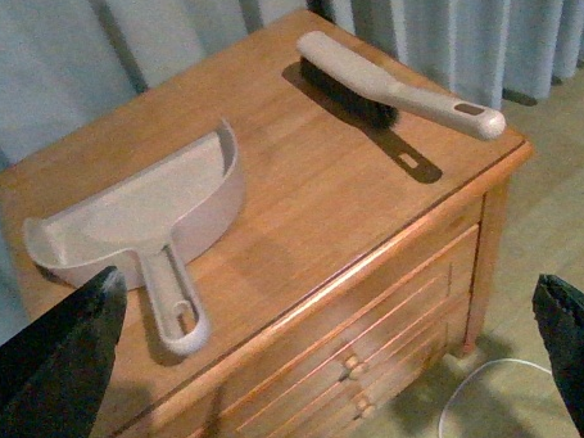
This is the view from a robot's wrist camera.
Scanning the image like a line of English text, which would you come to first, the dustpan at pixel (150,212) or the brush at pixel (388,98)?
the dustpan
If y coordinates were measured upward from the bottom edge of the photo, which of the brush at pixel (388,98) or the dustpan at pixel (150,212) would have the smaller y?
the dustpan
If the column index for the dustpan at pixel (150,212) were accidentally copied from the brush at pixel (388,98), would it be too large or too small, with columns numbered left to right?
too large
